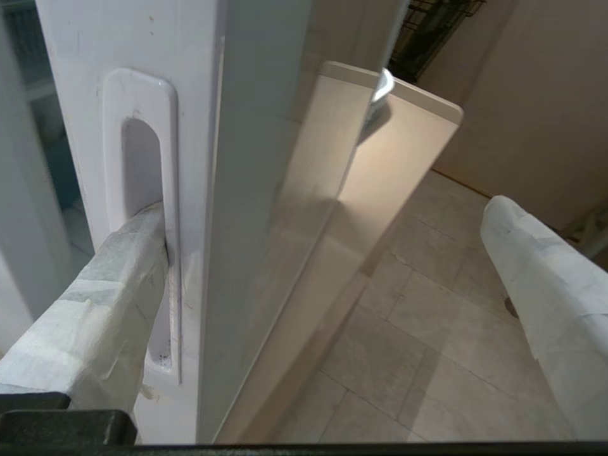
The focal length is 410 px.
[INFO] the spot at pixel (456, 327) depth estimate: 1.67 meters
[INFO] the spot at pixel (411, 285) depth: 1.75 meters
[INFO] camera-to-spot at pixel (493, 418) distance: 1.43 meters
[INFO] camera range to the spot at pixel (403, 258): 1.85 meters
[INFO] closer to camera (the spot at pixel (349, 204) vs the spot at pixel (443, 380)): The spot at pixel (349, 204)
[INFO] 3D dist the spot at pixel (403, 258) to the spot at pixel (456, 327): 0.36 meters
